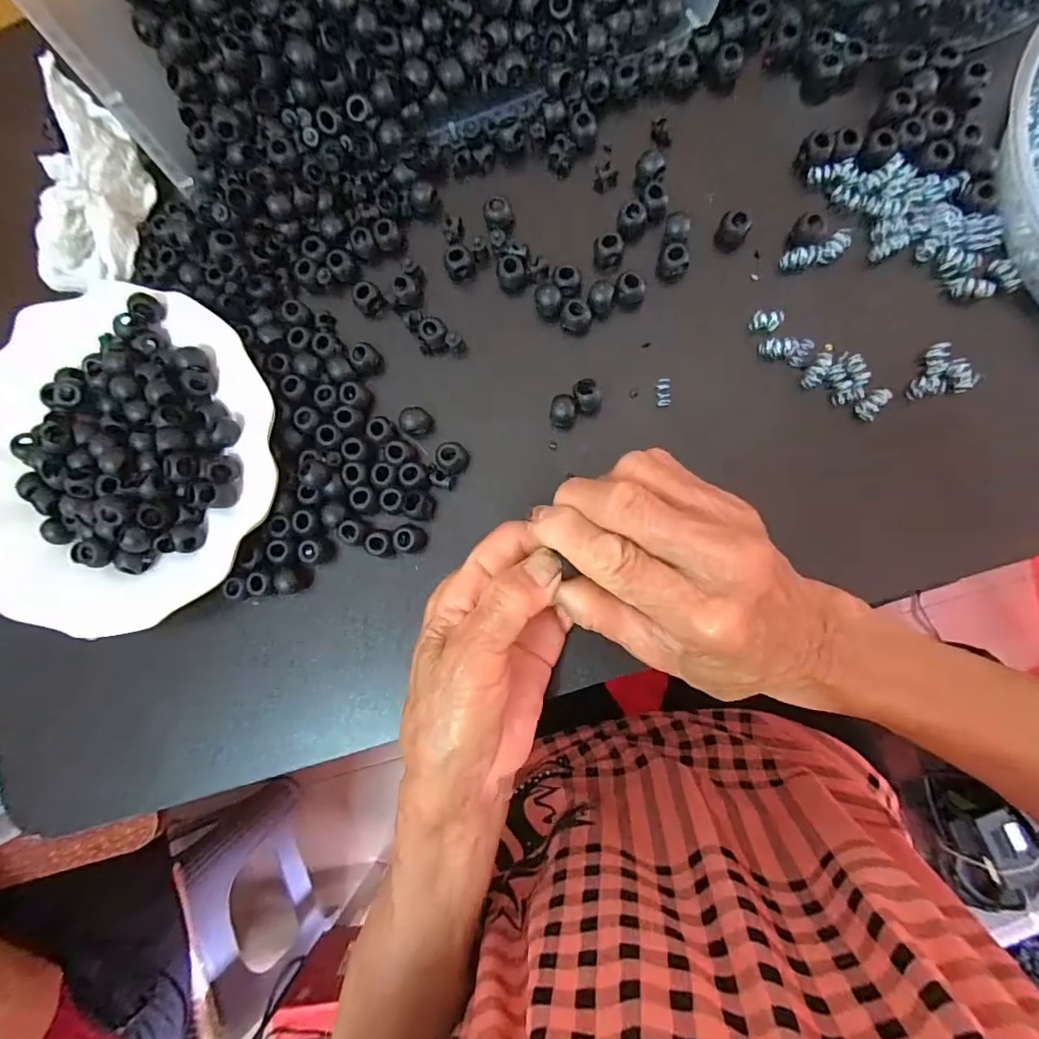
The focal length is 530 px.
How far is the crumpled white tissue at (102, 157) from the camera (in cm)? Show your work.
Endpoints: (51, 53), (45, 284)
Physical size ≈ 12.7 cm
Size in the image = √((51 − 45)² + (284 − 53)²) = 231 px
Distance from the camera = focal length × physical size ÷ size in the image = 530 × 12.7 ÷ 231 = 29.1 cm
